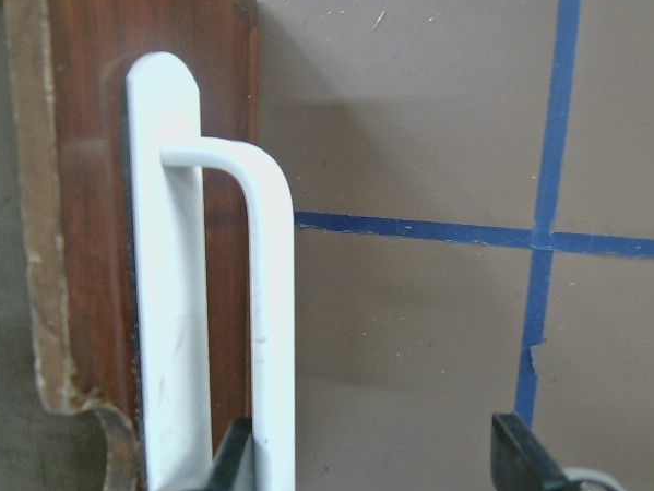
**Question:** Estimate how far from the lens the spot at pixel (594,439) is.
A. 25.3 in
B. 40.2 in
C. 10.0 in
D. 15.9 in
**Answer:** C. 10.0 in

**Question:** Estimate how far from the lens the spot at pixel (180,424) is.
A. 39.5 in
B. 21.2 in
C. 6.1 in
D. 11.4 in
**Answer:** C. 6.1 in

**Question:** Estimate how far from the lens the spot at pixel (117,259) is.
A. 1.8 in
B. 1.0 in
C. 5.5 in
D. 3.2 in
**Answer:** C. 5.5 in

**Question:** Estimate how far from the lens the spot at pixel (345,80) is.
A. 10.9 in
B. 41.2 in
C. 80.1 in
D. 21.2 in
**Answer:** A. 10.9 in

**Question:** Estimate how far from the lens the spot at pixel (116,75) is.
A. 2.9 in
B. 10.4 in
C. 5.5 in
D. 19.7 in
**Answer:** C. 5.5 in

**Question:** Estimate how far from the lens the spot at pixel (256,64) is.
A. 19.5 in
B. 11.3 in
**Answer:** B. 11.3 in

